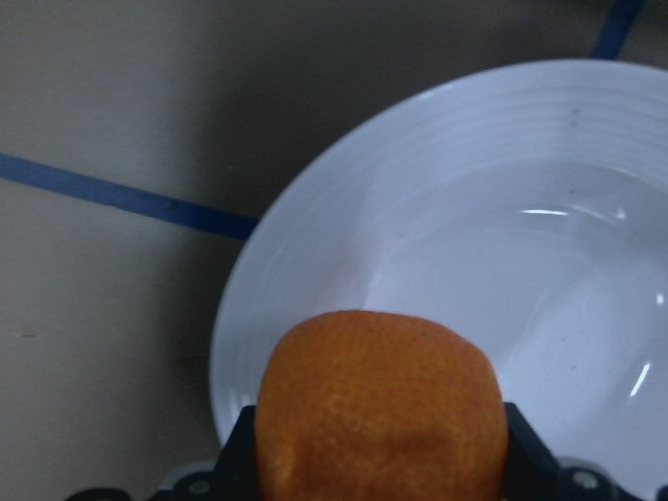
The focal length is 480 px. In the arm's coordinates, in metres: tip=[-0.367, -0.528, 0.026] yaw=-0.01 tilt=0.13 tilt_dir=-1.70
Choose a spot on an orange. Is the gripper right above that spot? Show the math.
Orange: pixel (381, 404)
Where the gripper would land: (368, 360)
Gap right in the picture ≈ 0.001 m
Gap up in the picture ≈ 0.029 m, after correcting for the viewing angle (in raw pixels, the point is below the landing spot)
Picture right, in the arm's axes = (cos(yaw), sin(yaw)) = (cos(-0.01), sin(-0.01)) = (1.000, -0.010)
Picture up, in the arm's axes = (-sin(yaw), cos(yaw)) = (0.010, 1.000)
Move = gap right × picture right + gap up × picture up = 0.001 × (1.000, -0.010) + 0.029 × (0.010, 1.000) = (0.001, 0.029) m
Target = tip + move = (-0.367, -0.528) + (0.001, 0.029) = (-0.366, -0.499) m
Length of the move = √(0.001² + 0.029²) = 0.029 m
Lined up (within 0.02 m)? 0.029 ≥ 0.02, so no
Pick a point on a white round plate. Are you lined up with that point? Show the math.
White round plate: pixel (495, 208)
Where the gripper would land: (368, 360)
Gap right in the picture ≈ 0.045 m
Gap up in the picture ≈ 0.066 m
Picture right, in the arm's axes = (cos(yaw), sin(yaw)) = (cos(-0.01), sin(-0.01)) = (1.000, -0.010)
Picture up, in the arm's axes = (-sin(yaw), cos(yaw)) = (0.010, 1.000)
Move = gap right × picture right + gap up × picture up = 0.045 × (1.000, -0.010) + 0.066 × (0.010, 1.000) = (0.046, 0.066) m
Target = tip + move = (-0.367, -0.528) + (0.046, 0.066) = (-0.321, -0.462) m
Length of the move = √(0.046² + 0.066²) = 0.080 m
Lined up (within 0.02 m)? 0.080 ≥ 0.02, so no
